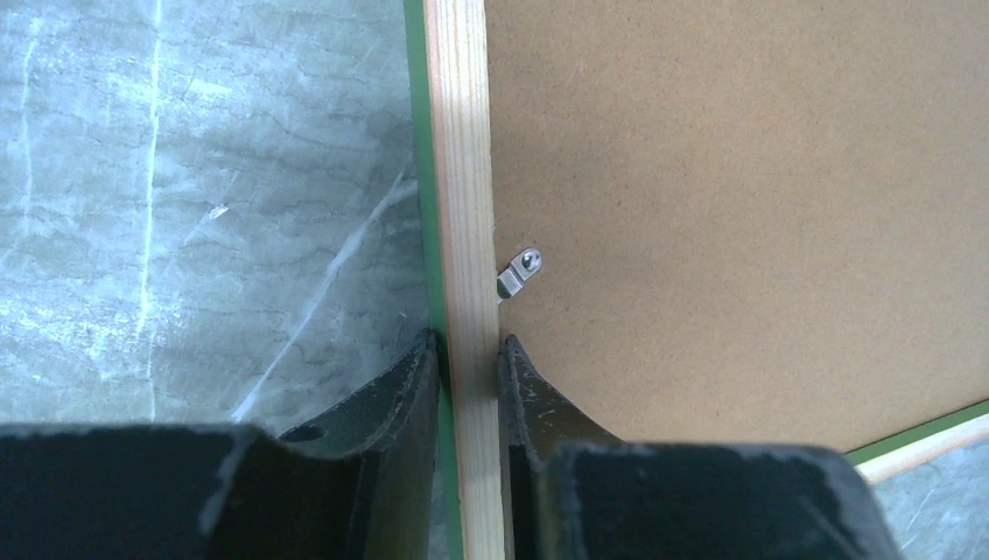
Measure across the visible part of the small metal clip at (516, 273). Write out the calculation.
Real span ≈ 1.8 cm
Edge pixels: (498, 293), (538, 251)
Span in the image = √((538 − 498)² + (293 − 251)²) = 58 px
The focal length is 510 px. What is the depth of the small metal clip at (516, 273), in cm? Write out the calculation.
Distance = focal length × real span / span in the image = 510 × 1.8 / 58 = 15.8 cm
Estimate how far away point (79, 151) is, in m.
0.112
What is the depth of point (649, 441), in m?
0.193
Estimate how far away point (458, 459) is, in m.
0.149
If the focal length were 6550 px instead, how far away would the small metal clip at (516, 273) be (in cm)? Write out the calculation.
Distance = focal length × real span / span in the image = 6550 × 1.8 / 58 = 203.3 cm
